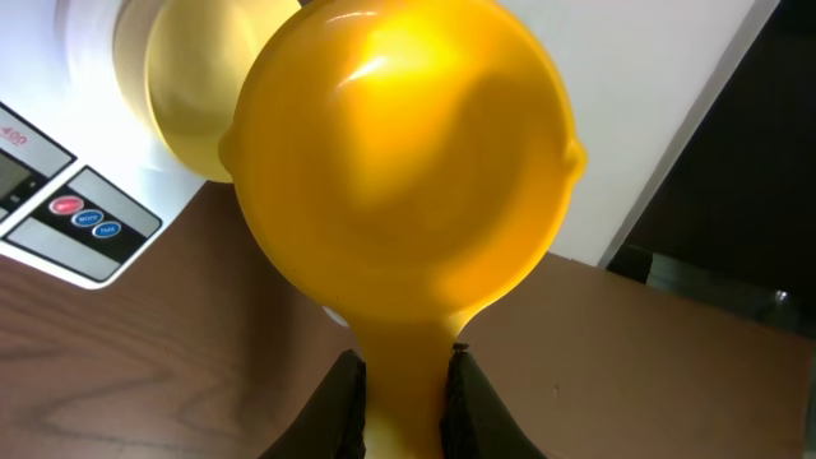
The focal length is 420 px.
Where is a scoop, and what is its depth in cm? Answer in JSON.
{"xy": [402, 167], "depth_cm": 10.0}
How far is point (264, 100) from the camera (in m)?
0.087
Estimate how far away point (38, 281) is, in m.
0.251
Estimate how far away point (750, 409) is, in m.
0.791
